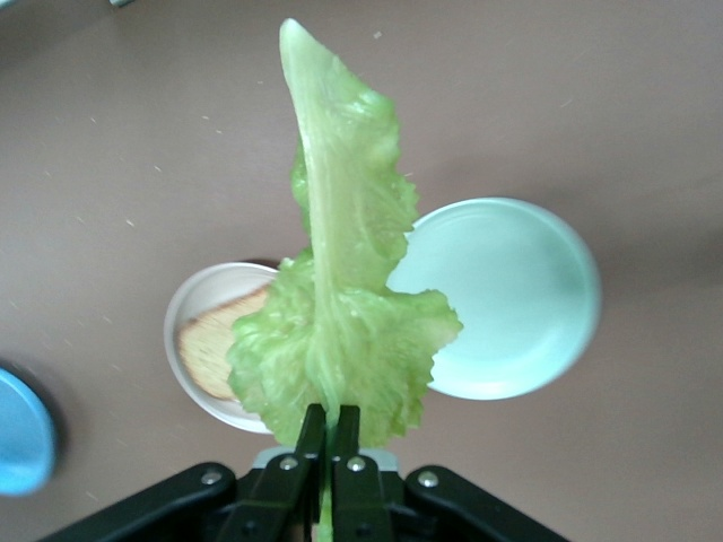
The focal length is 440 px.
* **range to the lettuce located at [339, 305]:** 137 millimetres.
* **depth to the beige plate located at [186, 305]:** 471 millimetres.
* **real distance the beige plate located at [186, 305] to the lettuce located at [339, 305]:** 382 millimetres.
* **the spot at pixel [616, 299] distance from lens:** 408 millimetres.
